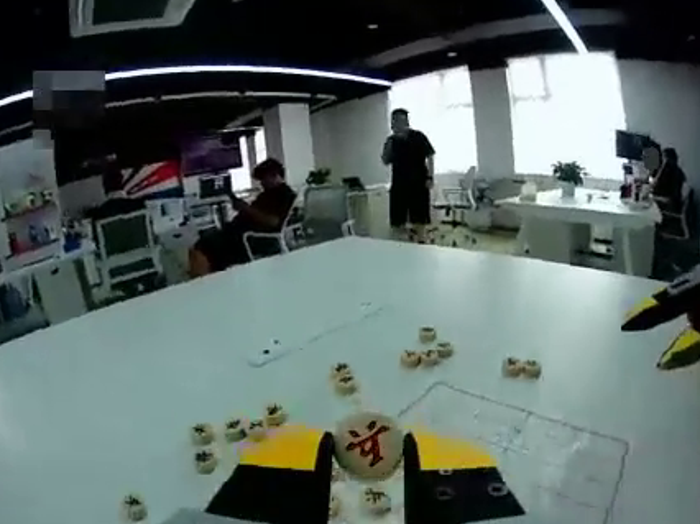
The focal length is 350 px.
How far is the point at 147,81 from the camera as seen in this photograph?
139.49 inches

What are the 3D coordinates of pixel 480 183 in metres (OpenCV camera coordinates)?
(1.828, -1.120, 4.544)

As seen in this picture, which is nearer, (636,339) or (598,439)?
(598,439)

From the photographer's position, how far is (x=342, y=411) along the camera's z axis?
36.5 cm

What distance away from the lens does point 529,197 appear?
2.190 meters

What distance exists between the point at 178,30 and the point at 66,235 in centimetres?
251.8

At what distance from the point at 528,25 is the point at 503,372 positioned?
4.197 metres

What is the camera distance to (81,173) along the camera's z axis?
4166 millimetres

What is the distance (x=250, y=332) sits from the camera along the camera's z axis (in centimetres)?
58.8

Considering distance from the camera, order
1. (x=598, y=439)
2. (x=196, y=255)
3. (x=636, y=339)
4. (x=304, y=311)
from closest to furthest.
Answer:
1. (x=598, y=439)
2. (x=636, y=339)
3. (x=304, y=311)
4. (x=196, y=255)

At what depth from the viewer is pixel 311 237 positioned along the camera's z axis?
10.497 feet

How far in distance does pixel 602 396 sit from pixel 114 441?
58.6cm

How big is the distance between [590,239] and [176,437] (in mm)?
4273

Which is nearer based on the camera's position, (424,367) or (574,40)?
(424,367)

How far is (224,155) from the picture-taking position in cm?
293.9

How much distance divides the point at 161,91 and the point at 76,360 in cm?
487.2

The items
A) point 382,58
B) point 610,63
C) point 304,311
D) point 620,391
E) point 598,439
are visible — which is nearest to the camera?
point 598,439

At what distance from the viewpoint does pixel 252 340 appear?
55.6 cm

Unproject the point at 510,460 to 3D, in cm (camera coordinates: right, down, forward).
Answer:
(14.8, 18.2, 25.6)

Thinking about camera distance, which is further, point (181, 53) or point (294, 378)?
point (181, 53)

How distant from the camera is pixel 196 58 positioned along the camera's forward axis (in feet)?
10.586

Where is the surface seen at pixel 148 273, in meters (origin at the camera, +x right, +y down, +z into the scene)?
(-1.548, 0.075, 2.341)

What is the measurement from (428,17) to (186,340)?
158.06 inches
